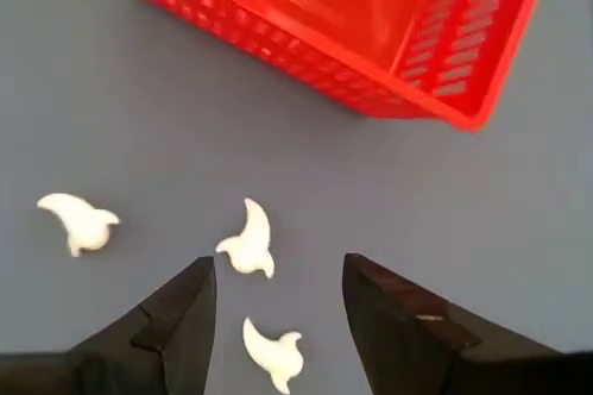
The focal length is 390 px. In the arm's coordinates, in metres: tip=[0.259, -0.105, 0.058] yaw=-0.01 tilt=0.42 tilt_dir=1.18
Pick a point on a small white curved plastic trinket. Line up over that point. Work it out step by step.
Small white curved plastic trinket: at (251, 259)
Spot straight below the gripper: (240, 260)
Error right in the image ≈ 0.005 m
Error up in the image ≈ 0.000 m
Image right, in the arm's axes = (cos(yaw), sin(yaw)) = (cos(-0.01), sin(-0.01)) = (1.000, -0.010)
Image up, in the arm's axes = (-sin(yaw), cos(yaw)) = (0.010, 1.000)
Move = error right × image right + error up × image up = 0.005 × (1.000, -0.010) + 0.000 × (0.010, 1.000) = (0.005, 0.000) m
New position = tip + move = (0.259, -0.105) + (0.005, 0.000) = (0.264, -0.105) m
Distance to move = √(0.005² + 0.000²) = 0.005 m
Already lined up (within 0.02 m)? 0.005 < 0.02, so yes
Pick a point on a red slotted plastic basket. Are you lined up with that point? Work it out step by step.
Red slotted plastic basket: at (407, 58)
Spot straight below the gripper: (240, 260)
Error right in the image ≈ 0.078 m
Error up in the image ≈ 0.094 m
Image right, in the arm's axes = (cos(yaw), sin(yaw)) = (cos(-0.01), sin(-0.01)) = (1.000, -0.010)
Image up, in the arm's axes = (-sin(yaw), cos(yaw)) = (0.010, 1.000)
Move = error right × image right + error up × image up = 0.078 × (1.000, -0.010) + 0.094 × (0.010, 1.000) = (0.079, 0.093) m
New position = tip + move = (0.259, -0.105) + (0.079, 0.093) = (0.338, -0.012) m
Distance to move = √(0.079² + 0.093²) = 0.122 m
Lined up (within 0.02 m)? 0.122 ≥ 0.02, so no
